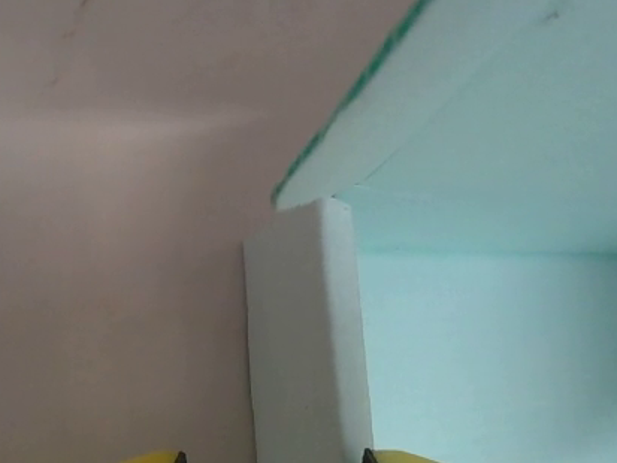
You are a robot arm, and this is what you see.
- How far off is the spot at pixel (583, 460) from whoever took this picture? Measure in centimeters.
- The camera is separated from the spot at pixel (583, 460) by 17.7 centimeters.
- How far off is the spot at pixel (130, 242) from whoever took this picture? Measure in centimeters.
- The camera is separated from the spot at pixel (130, 242) by 12.6 centimeters.
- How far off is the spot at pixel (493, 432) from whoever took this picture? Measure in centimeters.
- The camera is separated from the spot at pixel (493, 432) by 16.3 centimeters.
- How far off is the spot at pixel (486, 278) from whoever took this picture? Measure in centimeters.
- The camera is separated from the spot at pixel (486, 278) by 17.3 centimeters.
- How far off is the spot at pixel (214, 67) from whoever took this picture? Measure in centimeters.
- The camera is separated from the spot at pixel (214, 67) by 14.5 centimeters.
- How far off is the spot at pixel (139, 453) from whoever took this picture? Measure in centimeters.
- The camera is separated from the spot at pixel (139, 453) by 11.7 centimeters.
